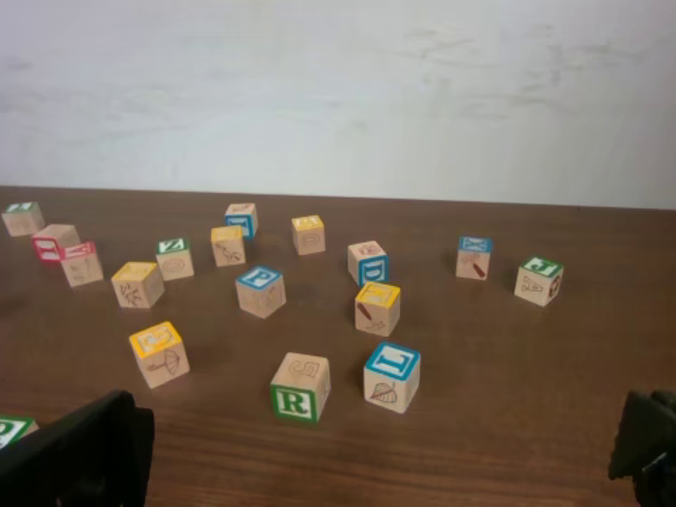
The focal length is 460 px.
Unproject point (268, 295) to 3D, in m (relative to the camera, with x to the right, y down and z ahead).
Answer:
(-0.060, 0.036, 0.402)

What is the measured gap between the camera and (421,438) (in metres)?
0.29

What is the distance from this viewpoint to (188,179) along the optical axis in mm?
669

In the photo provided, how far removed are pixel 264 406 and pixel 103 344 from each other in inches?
6.27

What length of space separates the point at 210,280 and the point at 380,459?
0.26m

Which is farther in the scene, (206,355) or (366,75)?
(366,75)

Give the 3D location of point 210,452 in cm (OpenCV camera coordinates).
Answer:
(-7.9, 12.4, 28.8)

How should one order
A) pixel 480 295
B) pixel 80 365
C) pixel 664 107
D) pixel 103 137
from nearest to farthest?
pixel 80 365
pixel 480 295
pixel 664 107
pixel 103 137

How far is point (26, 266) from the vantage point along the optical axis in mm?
503

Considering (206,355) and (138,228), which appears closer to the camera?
(206,355)

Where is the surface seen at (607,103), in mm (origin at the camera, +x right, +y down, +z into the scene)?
(323, -180, 526)

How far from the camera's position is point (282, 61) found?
0.56 metres

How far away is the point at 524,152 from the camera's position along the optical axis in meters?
0.57

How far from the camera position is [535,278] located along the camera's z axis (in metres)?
0.40

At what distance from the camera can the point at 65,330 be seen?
1.326 ft

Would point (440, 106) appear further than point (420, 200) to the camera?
No

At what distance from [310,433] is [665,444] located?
0.809 ft

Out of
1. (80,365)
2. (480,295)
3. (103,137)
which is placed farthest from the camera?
(103,137)

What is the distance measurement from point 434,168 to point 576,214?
0.19 metres

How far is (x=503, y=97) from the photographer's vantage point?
543 millimetres

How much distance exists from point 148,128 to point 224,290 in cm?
31.9

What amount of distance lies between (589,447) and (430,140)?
1.343ft

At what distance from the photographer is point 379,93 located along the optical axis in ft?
1.85
